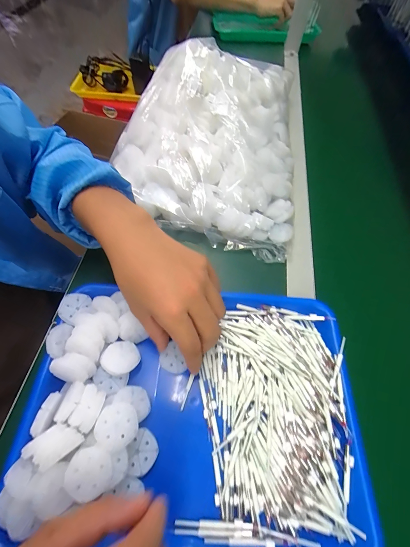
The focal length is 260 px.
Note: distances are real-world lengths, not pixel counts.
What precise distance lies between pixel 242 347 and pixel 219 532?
16.4 cm

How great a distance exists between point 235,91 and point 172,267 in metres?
0.392

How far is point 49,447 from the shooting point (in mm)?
223

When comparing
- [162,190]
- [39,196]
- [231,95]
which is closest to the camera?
[39,196]

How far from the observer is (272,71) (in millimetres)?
501

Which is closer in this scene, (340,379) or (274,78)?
(340,379)

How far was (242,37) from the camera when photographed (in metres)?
0.768

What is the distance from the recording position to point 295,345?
296mm

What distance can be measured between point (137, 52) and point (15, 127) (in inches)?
31.44

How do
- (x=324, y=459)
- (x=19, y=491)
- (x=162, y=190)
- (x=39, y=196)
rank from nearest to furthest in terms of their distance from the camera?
1. (x=19, y=491)
2. (x=324, y=459)
3. (x=39, y=196)
4. (x=162, y=190)

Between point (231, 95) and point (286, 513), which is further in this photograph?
point (231, 95)

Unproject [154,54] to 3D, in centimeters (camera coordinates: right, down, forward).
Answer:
(-17.8, -77.2, 90.0)

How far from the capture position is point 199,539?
22.2 centimetres

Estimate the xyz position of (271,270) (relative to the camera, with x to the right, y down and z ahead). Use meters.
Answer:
(0.100, -0.005, 0.380)

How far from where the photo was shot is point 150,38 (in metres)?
0.887

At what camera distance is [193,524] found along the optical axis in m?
0.230

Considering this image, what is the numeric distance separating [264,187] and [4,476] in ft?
1.505

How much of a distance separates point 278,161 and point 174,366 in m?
0.358

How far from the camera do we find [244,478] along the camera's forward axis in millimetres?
246

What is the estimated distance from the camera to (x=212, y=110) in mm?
439

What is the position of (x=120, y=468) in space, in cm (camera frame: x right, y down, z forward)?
(-7.7, 17.7, 23.2)

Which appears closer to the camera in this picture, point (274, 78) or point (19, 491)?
point (19, 491)

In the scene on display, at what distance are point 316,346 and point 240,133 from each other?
34.6cm
